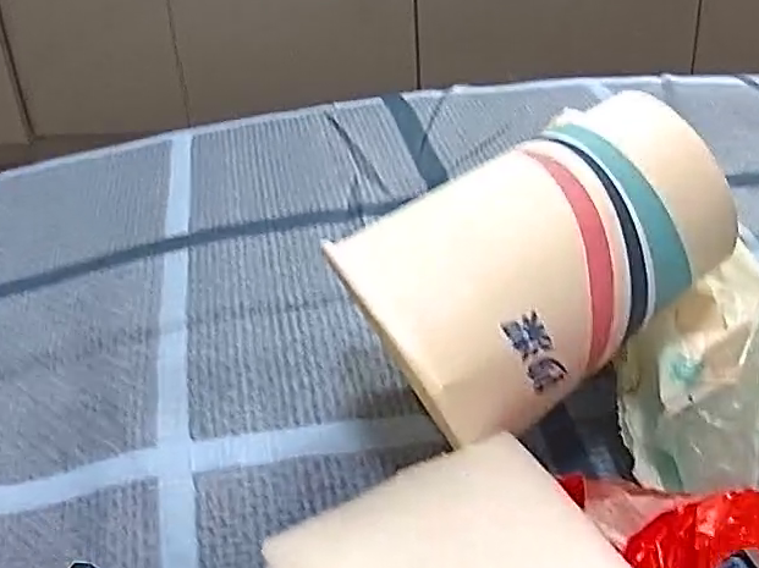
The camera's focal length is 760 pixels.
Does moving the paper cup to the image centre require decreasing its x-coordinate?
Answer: yes
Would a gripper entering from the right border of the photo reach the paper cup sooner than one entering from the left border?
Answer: yes
